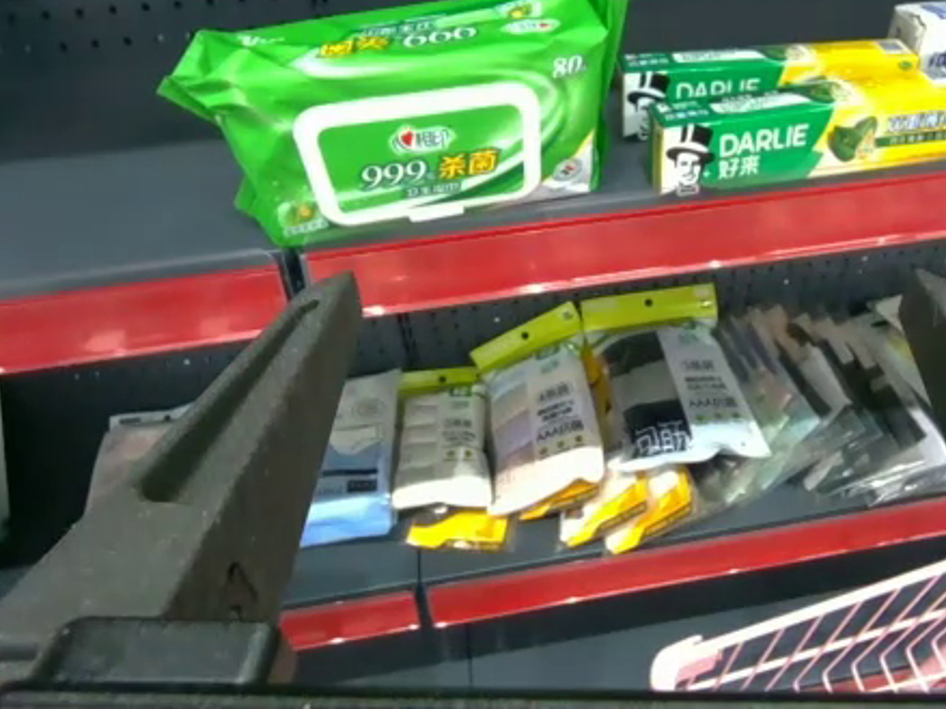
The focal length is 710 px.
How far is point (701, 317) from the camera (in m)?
0.945
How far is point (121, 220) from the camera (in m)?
0.412
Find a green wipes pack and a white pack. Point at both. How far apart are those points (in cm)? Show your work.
Green wipes pack: pixel (414, 113), depth ≈ 34.5 cm
White pack: pixel (442, 464), depth ≈ 81.0 cm
Offset in the image plane ≈ 27.7 cm
Depth offset = 81.0 − 34.5 = 46.5 cm
Total distance = √(offset in the image plane² + depth offset²) = √(27.7² + 46.5²) = 54.1 cm
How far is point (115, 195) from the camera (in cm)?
42.9
